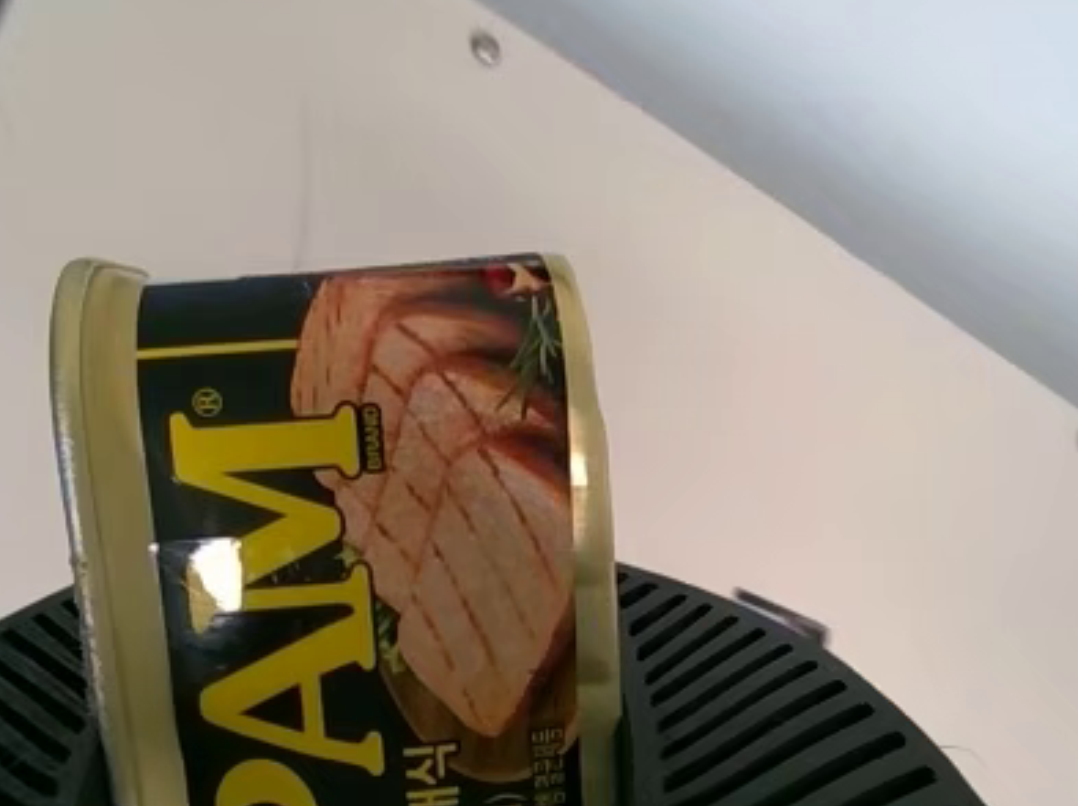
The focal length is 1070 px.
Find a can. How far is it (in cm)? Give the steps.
Position in the image: (382, 692)
Edge pixels: (98, 715), (617, 645)
Size in the image = sqrt((617 - 98)^2 + (715 - 645)^2) = 524 px
Actual size: about 4.7 cm
Depth = focal length * actual size / size in the image = 1070 * 4.7 / 524 = 9.6 cm
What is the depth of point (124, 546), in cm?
9.2
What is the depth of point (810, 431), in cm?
52.9
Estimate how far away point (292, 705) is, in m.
0.095
